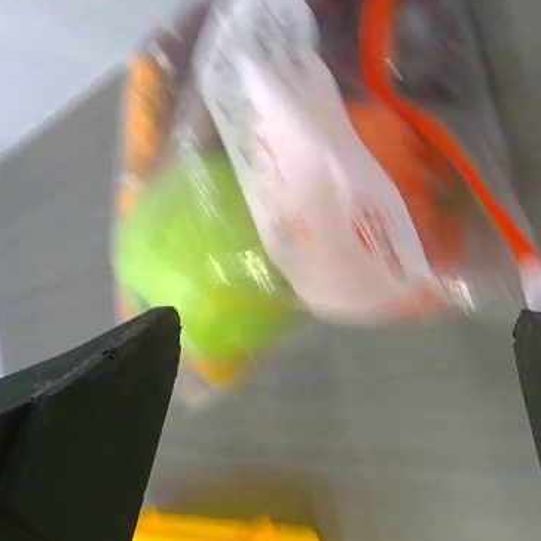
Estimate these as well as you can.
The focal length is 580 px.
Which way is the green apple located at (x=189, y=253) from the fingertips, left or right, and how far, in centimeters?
5.8 centimeters to the left
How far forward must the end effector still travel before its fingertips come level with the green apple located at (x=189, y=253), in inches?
about 2.1 inches
